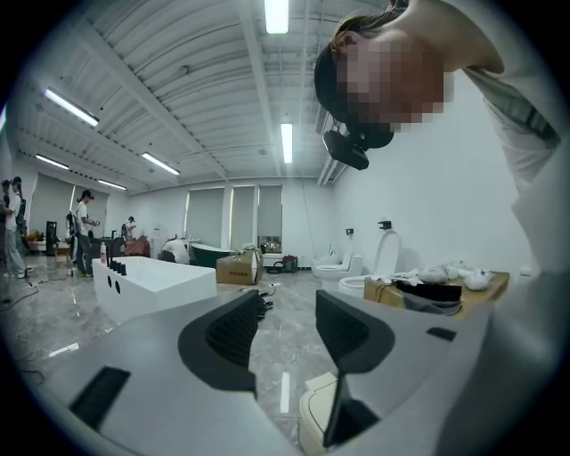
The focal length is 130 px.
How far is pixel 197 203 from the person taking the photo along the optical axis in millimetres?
4055

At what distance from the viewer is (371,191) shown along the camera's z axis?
192.6 cm

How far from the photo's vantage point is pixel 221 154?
9.388 feet

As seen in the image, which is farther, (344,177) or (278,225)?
(278,225)

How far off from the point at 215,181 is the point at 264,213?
6.809 feet

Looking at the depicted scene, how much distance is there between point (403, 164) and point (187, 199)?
5.611m

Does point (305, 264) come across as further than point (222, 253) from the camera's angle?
Yes

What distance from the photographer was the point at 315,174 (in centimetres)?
368.2

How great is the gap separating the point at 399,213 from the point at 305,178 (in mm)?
3033

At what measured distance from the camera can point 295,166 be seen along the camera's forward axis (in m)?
3.572

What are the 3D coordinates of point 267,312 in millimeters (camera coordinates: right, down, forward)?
(-236, 1013, 1433)

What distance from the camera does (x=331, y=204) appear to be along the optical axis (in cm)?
383.0

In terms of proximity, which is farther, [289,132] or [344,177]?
[344,177]

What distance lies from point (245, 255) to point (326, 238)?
91.30 inches

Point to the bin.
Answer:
[315,413]

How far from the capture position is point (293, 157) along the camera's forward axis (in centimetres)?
308.6

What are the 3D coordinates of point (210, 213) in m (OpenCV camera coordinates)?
(-2.490, -0.439, 4.011)

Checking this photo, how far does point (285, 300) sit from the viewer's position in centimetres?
178.1
